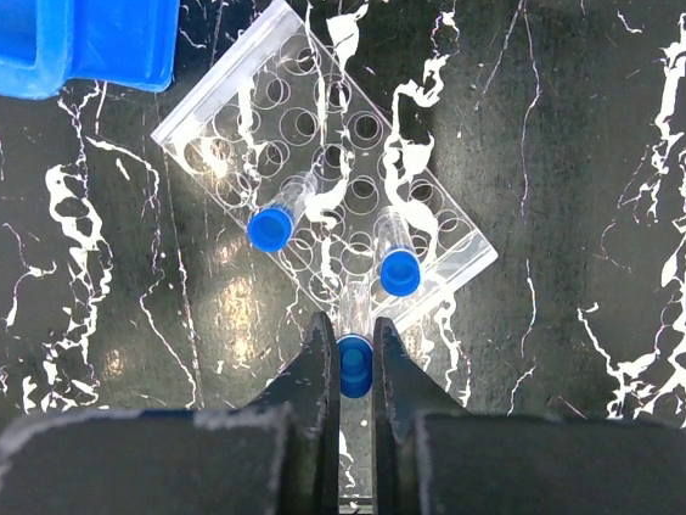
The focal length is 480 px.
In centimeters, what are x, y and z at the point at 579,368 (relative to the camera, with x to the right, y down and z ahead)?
(12.6, 5.9, 24.6)

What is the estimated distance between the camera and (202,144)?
0.229 meters

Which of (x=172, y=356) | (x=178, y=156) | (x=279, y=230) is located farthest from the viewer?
(x=172, y=356)

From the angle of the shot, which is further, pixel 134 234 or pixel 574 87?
pixel 134 234

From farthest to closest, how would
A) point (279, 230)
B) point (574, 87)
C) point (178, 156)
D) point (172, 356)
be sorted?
point (172, 356) > point (178, 156) > point (574, 87) > point (279, 230)

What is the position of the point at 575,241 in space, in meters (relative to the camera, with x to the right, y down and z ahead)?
(0.114, -0.008, 0.227)

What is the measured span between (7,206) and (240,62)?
14.3cm

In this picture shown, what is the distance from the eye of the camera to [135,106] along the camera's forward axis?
0.228 meters

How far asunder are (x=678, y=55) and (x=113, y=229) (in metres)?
0.276

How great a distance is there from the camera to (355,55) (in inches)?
8.34

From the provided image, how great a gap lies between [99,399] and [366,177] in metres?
0.201

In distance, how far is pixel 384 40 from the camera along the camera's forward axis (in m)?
0.209

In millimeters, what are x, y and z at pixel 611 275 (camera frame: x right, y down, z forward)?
(134, 9, 230)

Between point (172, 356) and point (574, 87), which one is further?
point (172, 356)

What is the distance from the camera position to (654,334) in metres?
0.237

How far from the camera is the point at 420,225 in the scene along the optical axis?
0.759 feet

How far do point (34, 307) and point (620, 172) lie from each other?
0.309 m

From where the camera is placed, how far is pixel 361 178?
0.227 meters

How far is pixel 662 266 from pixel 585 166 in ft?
0.215

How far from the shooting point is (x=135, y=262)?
25.1cm

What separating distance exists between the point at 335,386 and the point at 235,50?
0.169 m

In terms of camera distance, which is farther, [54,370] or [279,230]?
[54,370]

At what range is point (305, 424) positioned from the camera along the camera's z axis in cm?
7.1
